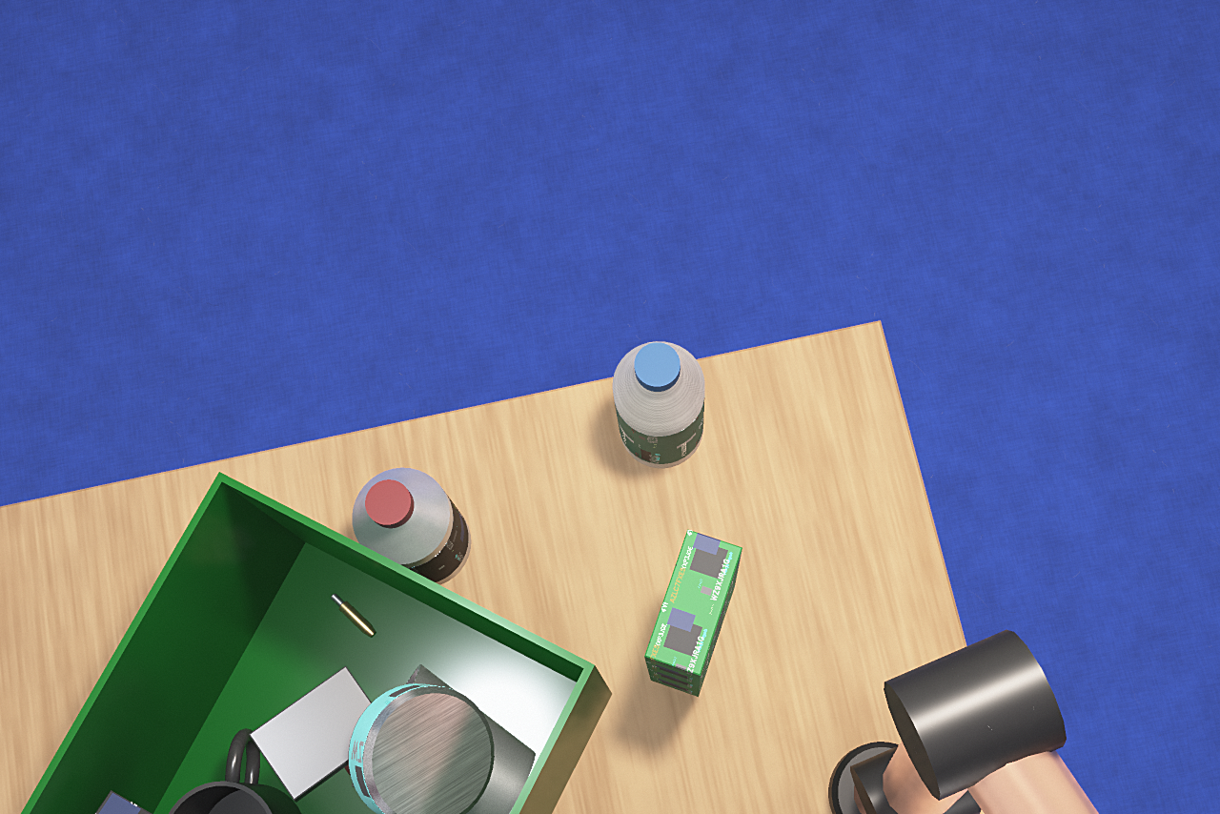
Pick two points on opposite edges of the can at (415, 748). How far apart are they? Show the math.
True size: about 8.8 cm
Opposite edges: (349, 748), (494, 748)
Apparent size = 494 - 349 = 145 px
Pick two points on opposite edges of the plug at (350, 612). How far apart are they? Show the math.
True size: about 4.4 cm
Opposite edges: (332, 595), (374, 635)
Apparent size = sqrt((374 - 332)^2 + (635 - 595)^2) = 58 px
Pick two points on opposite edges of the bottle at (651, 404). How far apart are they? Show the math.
True size: about 6.0 cm
Opposite edges: (615, 404), (703, 404)
Apparent size = 703 - 615 = 88 px
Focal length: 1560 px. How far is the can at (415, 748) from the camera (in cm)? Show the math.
Depth = focal length * true size / apparent size = 1560 * 8.8 / 145 = 94.7 cm
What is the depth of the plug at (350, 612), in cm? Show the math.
Depth = focal length * true size / apparent size = 1560 * 4.4 / 58 = 118.3 cm
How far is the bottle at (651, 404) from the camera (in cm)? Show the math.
Depth = focal length * true size / apparent size = 1560 * 6.0 / 88 = 106.4 cm
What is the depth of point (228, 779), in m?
1.052
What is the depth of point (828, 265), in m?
2.061
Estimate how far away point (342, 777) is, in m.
1.120
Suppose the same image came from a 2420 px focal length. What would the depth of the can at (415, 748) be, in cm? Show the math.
Depth = focal length * true size / apparent size = 2420 * 8.8 / 145 = 146.9 cm
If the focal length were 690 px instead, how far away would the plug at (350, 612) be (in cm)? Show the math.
Depth = focal length * true size / apparent size = 690 * 4.4 / 58 = 52.3 cm
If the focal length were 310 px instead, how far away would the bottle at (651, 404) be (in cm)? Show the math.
Depth = focal length * true size / apparent size = 310 * 6.0 / 88 = 21.1 cm
